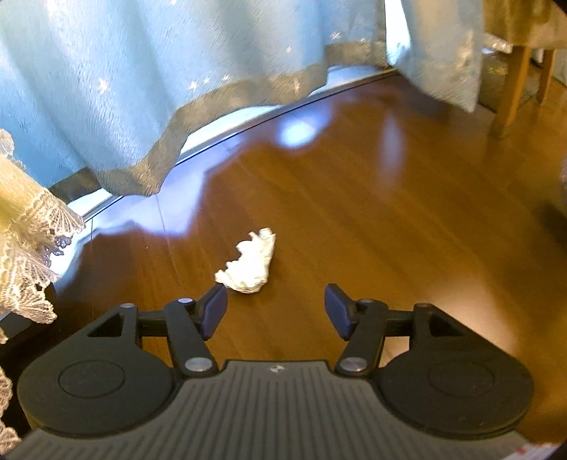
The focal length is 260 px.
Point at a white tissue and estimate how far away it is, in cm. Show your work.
Pixel: (245, 275)
Opposite edges: (232, 289), (274, 233)
Apparent size = sqrt((274 - 232)**2 + (289 - 233)**2) = 70 px
Real size ~ 6.8 cm
Depth = focal length * real size / apparent size = 260 * 6.8 / 70 = 25.3 cm
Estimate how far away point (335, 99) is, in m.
0.475
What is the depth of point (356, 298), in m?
0.238
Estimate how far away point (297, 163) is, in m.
0.373
